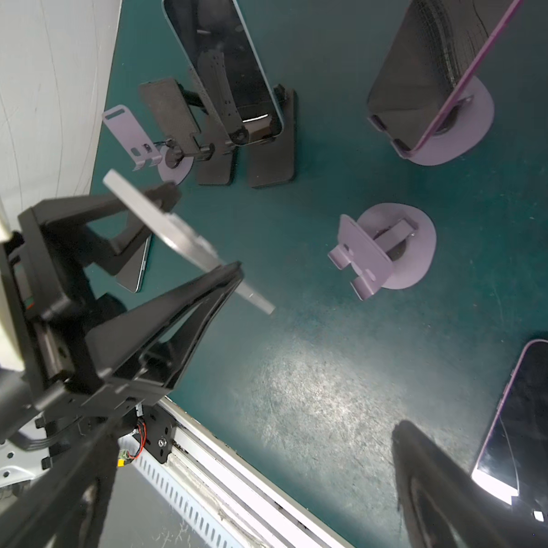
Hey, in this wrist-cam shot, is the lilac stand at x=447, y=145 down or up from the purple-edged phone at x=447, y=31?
down
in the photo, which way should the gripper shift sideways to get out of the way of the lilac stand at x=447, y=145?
left
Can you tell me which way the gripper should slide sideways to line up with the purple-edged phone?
right
